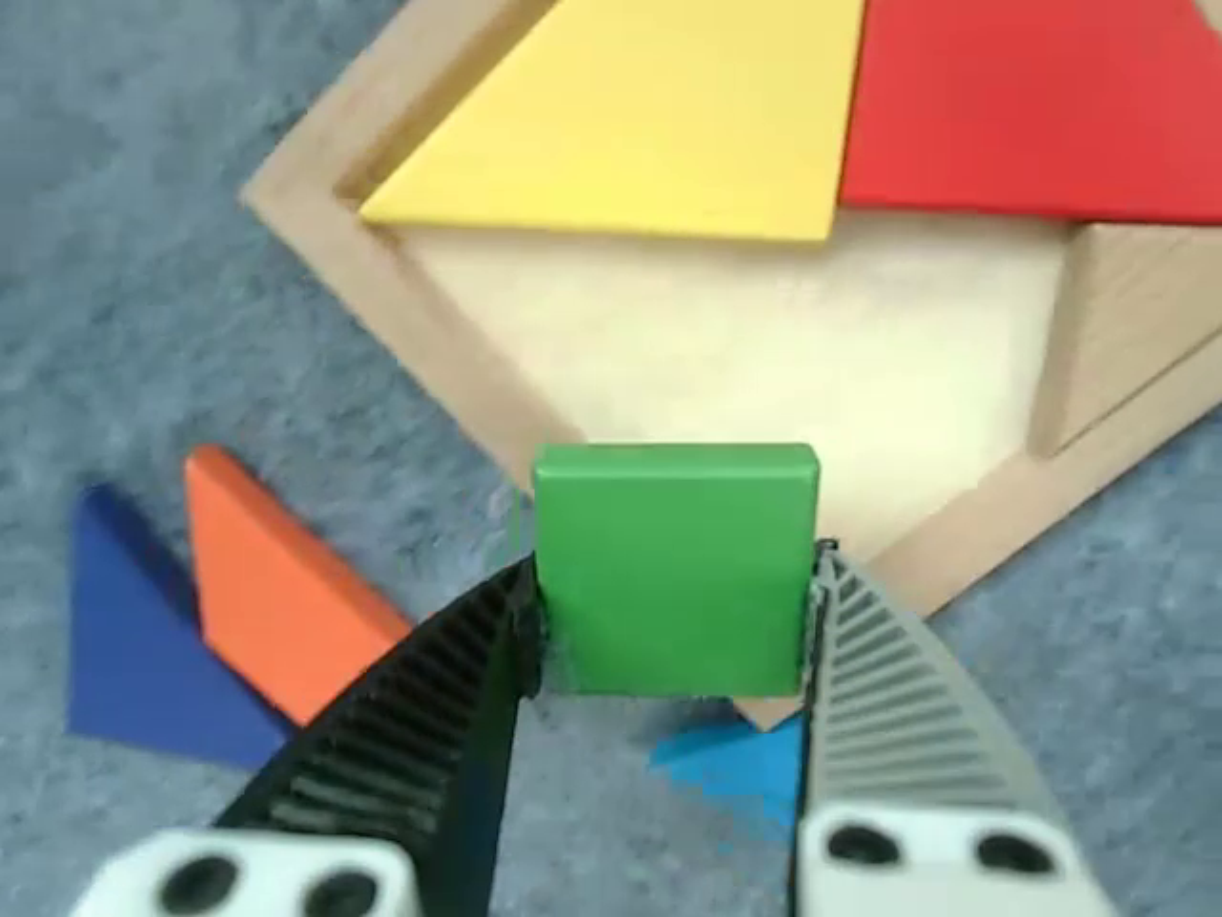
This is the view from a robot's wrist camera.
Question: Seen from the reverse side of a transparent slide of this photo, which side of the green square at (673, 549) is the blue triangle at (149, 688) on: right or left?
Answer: right

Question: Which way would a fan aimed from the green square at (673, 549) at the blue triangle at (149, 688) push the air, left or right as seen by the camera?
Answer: left

